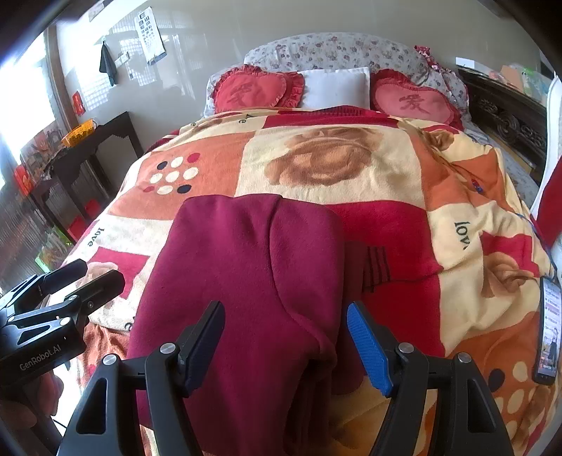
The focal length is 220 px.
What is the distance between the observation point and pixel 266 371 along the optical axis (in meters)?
0.118

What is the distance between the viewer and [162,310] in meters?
0.159

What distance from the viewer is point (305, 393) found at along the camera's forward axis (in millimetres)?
116

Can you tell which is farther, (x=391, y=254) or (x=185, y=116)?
(x=185, y=116)

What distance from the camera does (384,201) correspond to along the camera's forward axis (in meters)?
0.260

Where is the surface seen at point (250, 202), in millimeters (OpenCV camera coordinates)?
(-36, -50, 232)

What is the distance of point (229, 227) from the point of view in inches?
8.49

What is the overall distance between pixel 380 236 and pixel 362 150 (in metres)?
0.156

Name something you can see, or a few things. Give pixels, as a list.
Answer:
- dark side table [91, 143]
- phone [548, 333]

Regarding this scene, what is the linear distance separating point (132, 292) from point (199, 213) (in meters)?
0.156

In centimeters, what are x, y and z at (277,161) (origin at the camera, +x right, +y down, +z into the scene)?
(-0.9, -14.6, 34.5)

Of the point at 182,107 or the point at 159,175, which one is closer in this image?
the point at 159,175

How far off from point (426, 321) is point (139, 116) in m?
2.088

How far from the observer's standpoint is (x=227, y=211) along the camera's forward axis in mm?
232

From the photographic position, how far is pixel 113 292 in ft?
0.386

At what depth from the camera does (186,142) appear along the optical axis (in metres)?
0.481

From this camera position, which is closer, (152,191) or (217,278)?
(217,278)

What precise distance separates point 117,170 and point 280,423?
257.7 centimetres
